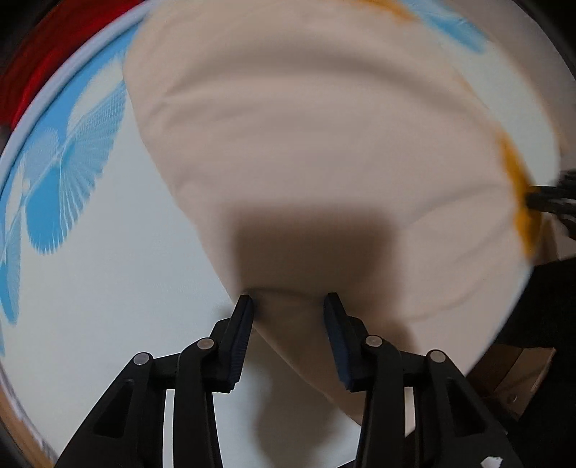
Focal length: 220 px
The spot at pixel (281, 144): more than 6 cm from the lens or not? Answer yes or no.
Yes.
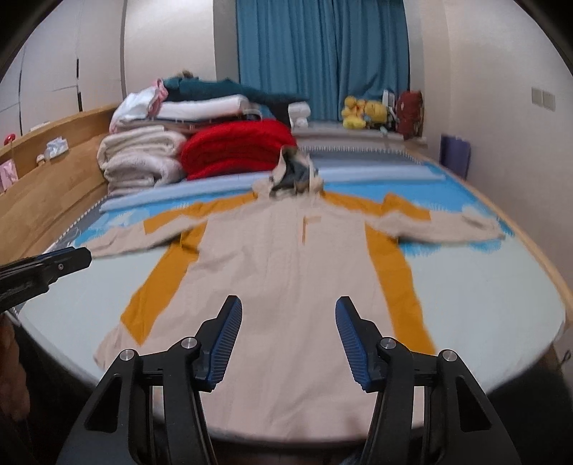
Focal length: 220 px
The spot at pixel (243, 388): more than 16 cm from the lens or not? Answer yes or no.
Yes.
